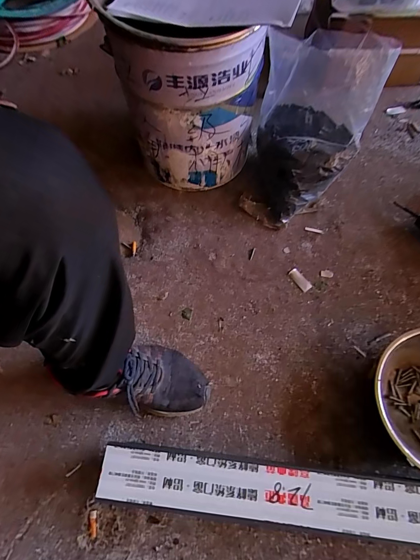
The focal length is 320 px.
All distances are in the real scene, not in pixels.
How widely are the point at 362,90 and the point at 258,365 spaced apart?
20.01 inches

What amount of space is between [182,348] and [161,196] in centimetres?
36.6

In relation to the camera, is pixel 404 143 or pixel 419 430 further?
pixel 404 143

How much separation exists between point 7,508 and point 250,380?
447 millimetres

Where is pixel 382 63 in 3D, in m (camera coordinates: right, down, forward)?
(0.266, -0.334, 0.499)

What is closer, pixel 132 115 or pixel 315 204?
pixel 132 115

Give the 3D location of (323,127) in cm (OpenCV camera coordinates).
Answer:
(23.9, -32.3, 68.3)

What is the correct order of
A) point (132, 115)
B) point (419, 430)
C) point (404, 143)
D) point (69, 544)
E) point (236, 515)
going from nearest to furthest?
point (236, 515), point (69, 544), point (419, 430), point (132, 115), point (404, 143)

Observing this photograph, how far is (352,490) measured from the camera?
0.447 m

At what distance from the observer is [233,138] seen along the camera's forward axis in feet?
2.200

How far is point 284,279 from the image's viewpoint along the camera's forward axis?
2.253ft

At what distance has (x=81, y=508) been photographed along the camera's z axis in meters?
0.517

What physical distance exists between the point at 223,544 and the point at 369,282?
0.543m

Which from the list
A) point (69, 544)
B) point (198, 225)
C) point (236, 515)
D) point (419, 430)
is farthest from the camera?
point (198, 225)

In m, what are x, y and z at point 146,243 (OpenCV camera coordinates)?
(-0.140, -0.081, 0.720)

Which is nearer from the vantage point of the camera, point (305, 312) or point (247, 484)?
point (247, 484)

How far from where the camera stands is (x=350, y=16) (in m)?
0.736

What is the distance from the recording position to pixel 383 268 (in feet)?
2.273

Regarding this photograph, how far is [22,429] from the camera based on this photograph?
56.6cm

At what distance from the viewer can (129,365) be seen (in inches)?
20.36

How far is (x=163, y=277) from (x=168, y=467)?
35.8 centimetres

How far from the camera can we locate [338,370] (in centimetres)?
60.6

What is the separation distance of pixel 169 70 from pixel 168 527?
72.8cm
